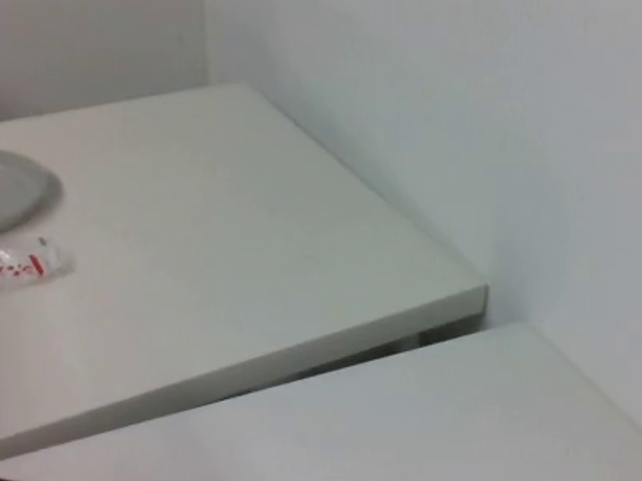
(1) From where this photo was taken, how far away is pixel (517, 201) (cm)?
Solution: Approx. 84.0 cm.
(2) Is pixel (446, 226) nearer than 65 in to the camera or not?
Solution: Yes.
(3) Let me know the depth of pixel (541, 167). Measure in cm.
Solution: Approx. 79.5 cm.
